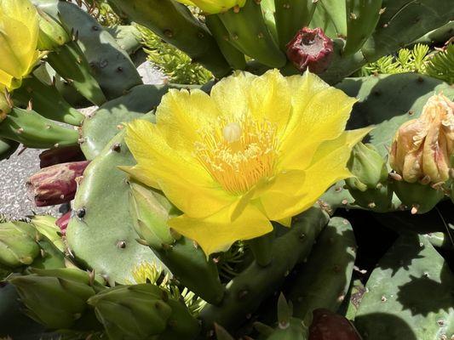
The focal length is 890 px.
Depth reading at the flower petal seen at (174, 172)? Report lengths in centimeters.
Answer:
About 28.9cm
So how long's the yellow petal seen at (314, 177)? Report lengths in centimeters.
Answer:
About 4.1cm
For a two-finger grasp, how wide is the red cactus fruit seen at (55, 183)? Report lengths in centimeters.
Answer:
About 1.9cm
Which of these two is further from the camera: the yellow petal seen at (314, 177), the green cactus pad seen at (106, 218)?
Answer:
The green cactus pad
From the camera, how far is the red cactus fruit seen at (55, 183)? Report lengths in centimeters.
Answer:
About 41.8cm
